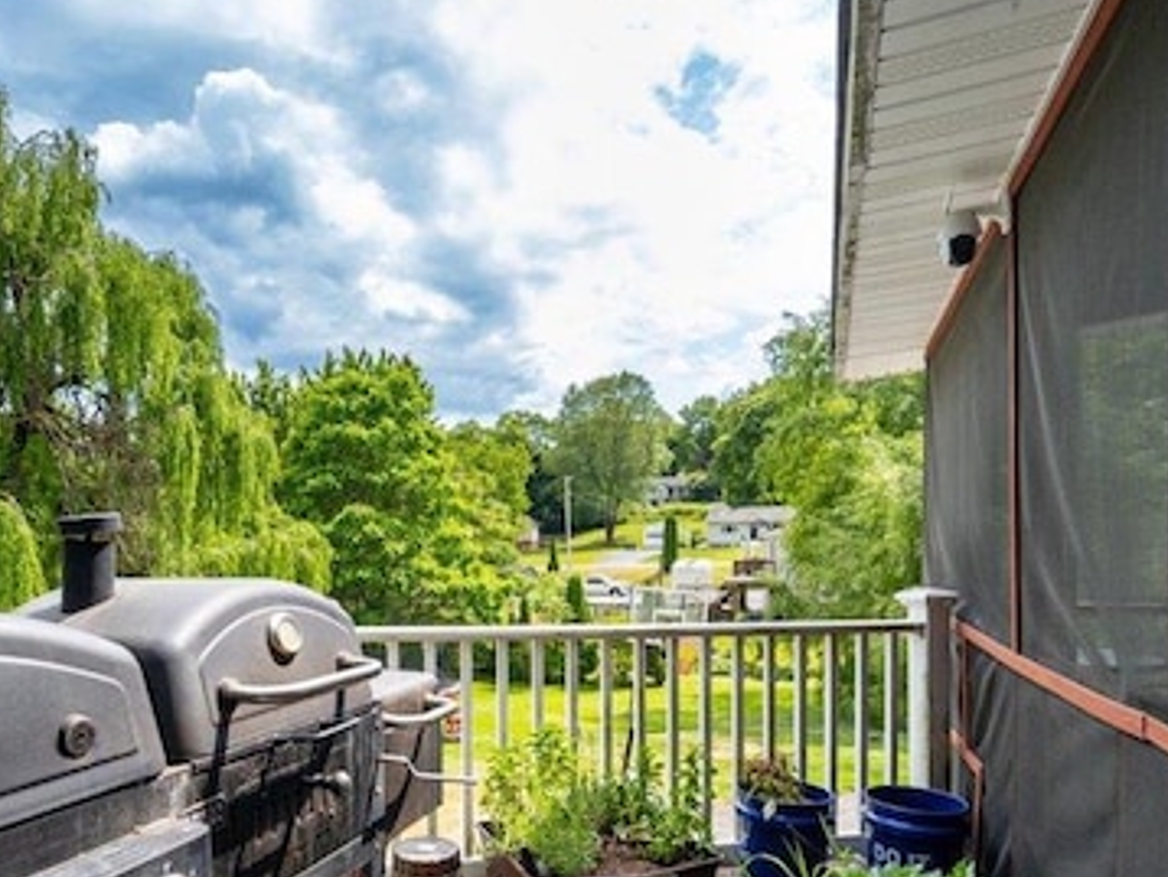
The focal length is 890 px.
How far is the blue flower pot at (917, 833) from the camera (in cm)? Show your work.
Edges: (862, 828), (971, 828)
Real size: about 36.5 cm
Size in pixels = 971 - 862 = 109 px
Depth = focal length * real size / size in pixels = 890 * 36.5 / 109 = 298.0 cm
